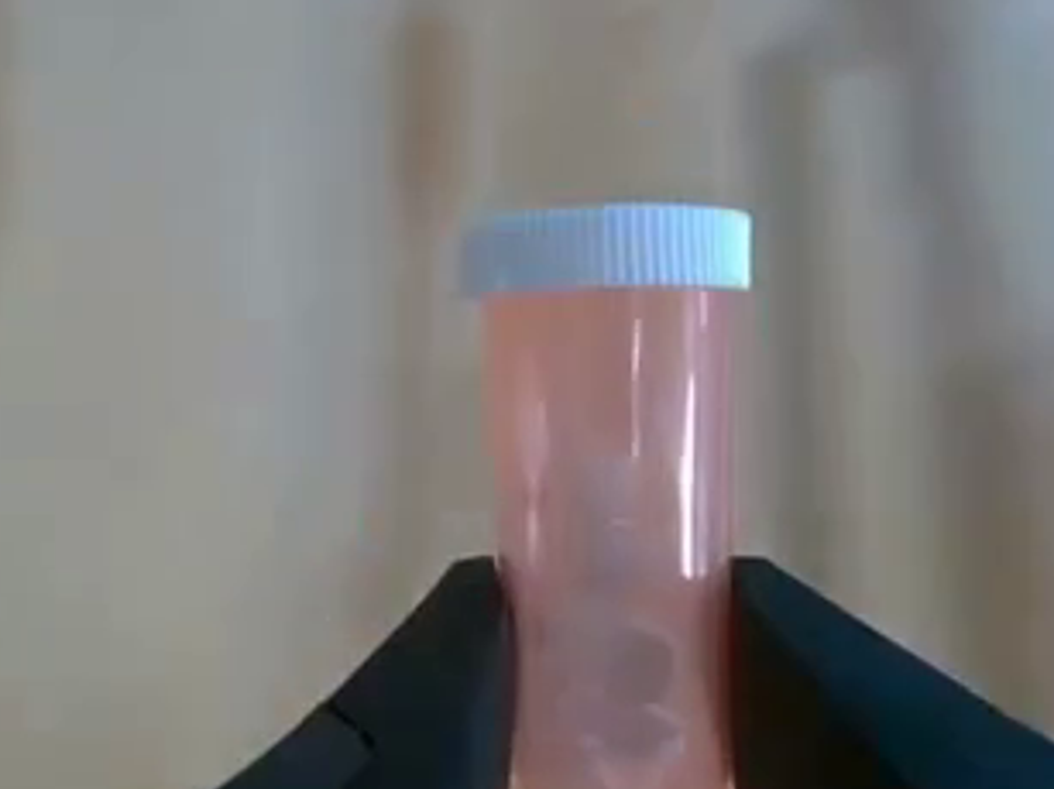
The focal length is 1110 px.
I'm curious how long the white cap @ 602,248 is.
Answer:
2.6 centimetres.
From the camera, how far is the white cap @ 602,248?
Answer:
9.5 centimetres.
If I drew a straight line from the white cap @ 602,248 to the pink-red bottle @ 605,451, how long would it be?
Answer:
1.7 centimetres.
